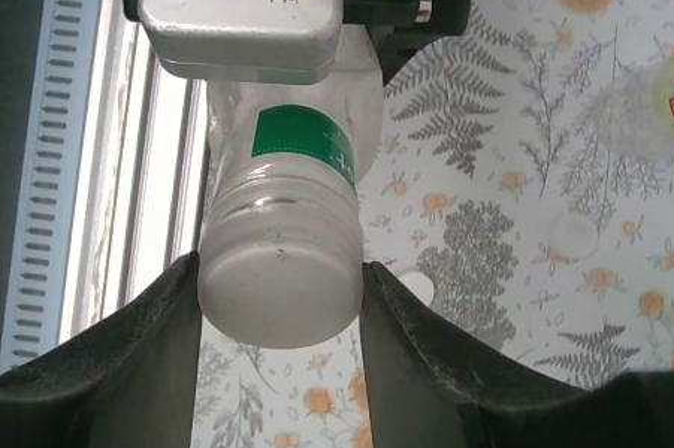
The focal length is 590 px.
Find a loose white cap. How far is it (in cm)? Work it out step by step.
Location: (574, 232)
Opposite edges: (550, 238), (597, 238)
Size in the image = 597 - 550 = 47 px
Real size ~ 3.4 cm
Distance = focal length * real size / size in the image = 590 * 3.4 / 47 = 42.7 cm
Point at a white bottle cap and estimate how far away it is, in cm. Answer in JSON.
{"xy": [275, 285], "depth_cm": 13.0}
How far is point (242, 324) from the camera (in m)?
0.14
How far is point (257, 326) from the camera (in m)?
0.14
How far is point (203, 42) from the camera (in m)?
0.12
